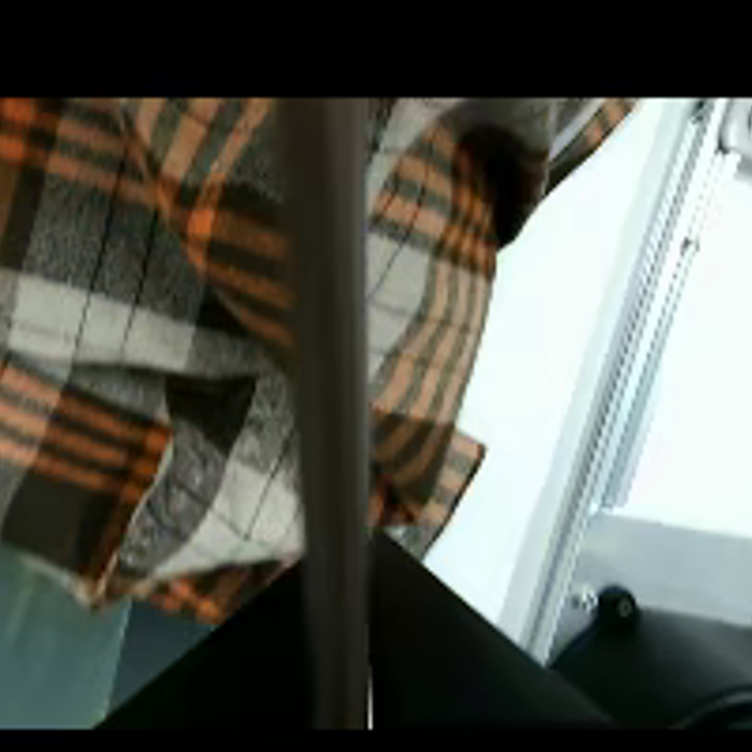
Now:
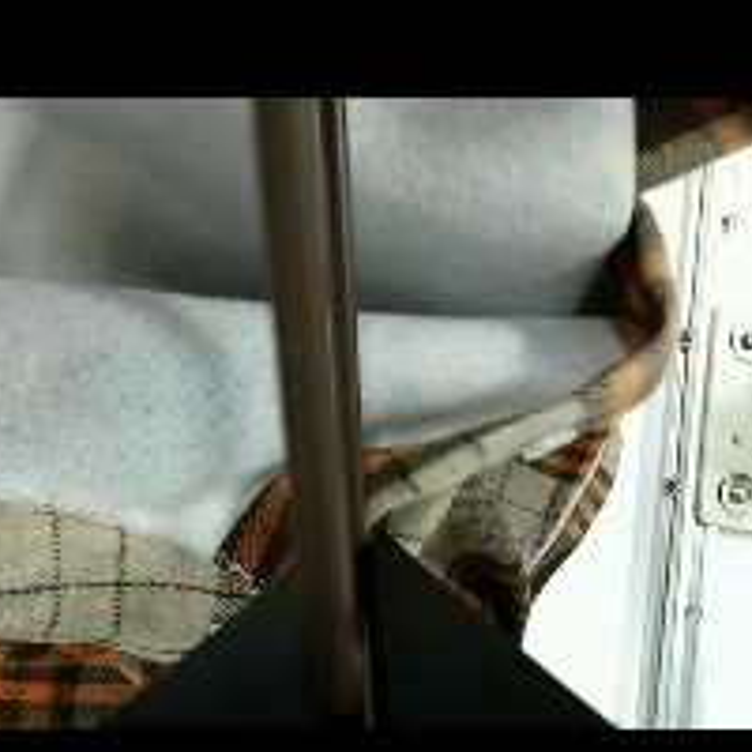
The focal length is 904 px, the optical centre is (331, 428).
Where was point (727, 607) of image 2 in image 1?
[727, 249]
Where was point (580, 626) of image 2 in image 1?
[567, 238]
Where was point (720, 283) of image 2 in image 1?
out of view
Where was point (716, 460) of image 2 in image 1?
out of view
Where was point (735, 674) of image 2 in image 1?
[718, 320]
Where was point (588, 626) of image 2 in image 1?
[575, 239]
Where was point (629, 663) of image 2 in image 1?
[611, 287]
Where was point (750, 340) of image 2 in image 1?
out of view
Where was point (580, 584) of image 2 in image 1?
[576, 194]
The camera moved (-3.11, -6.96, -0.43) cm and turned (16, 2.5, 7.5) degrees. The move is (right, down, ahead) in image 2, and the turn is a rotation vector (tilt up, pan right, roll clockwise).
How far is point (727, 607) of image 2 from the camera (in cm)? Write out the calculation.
In image 1: (727, 249)
Lens distortion: small
Without the rotation = (727, 249) rotated by (-16, -2.5, -7.5) degrees = (663, 459)
Disparity in y = 459 - 607 = -148 px
Pixels from centre = 459 - 428 = 31 px
Depth = (focal length * move down - pixels from centre * move ahead) / disparity = (904 * (-6.96) - 31 * (-0.43)) / (-148) = (-6291.84 - (-13.33)) / (-148) = -6278.51 / (-148) = 42.4 cm
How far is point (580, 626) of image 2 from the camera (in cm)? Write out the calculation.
In image 1: (567, 238)
Lens distortion: small
Without the rotation = (567, 238) rotated by (-16, -2.5, -7.5) degrees = (511, 468)
Disparity in y = 468 - 626 = -158 px
Pixels from centre = 468 - 428 = 40 px
Depth = (focal length * move down - pixels from centre * move ahead) / disparity = (904 * (-6.96) - 40 * (-0.43)) / (-158) = (-6291.84 - (-17.2)) / (-158) = -6274.64 / (-158) = 39.7 cm
